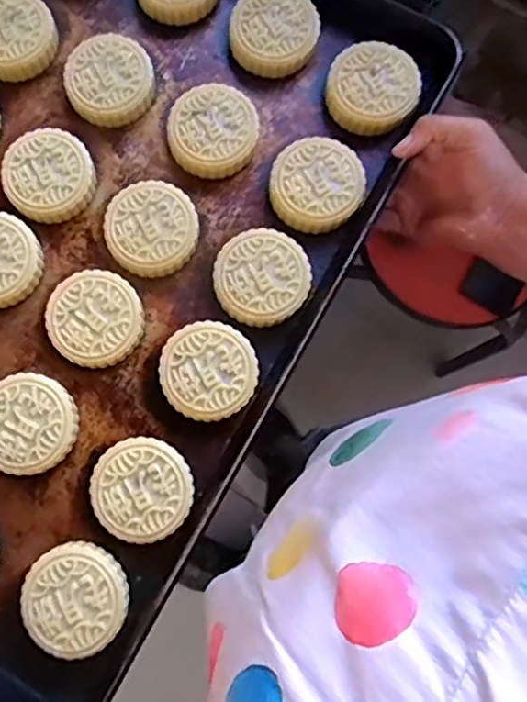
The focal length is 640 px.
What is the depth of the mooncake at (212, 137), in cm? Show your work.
Opposite edges: (213, 82), (213, 180)
Real size ~ 7.8 cm
Size in the image = 180 - 82 = 98 px
Depth = focal length * real size / size in the image = 640 * 7.8 / 98 = 50.9 cm
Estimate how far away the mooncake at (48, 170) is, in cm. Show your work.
Opposite edges: (48, 127), (48, 224)
Real size ~ 7.7 cm
Size in the image = 224 - 127 = 97 px
Depth = focal length * real size / size in the image = 640 * 7.7 / 97 = 50.8 cm
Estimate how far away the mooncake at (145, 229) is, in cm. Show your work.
Opposite edges: (150, 180), (150, 278)
Real size ~ 7.7 cm
Size in the image = 278 - 180 = 98 px
Depth = focal length * real size / size in the image = 640 * 7.7 / 98 = 50.3 cm
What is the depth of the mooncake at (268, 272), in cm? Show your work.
Opposite edges: (212, 277), (312, 277)
Real size ~ 7.6 cm
Size in the image = 312 - 212 = 100 px
Depth = focal length * real size / size in the image = 640 * 7.6 / 100 = 48.6 cm
